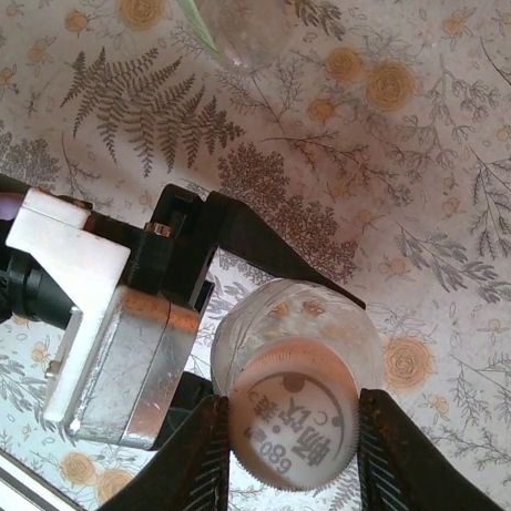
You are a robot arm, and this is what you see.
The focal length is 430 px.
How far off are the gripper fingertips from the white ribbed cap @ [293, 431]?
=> I'd put it at 0.4cm.
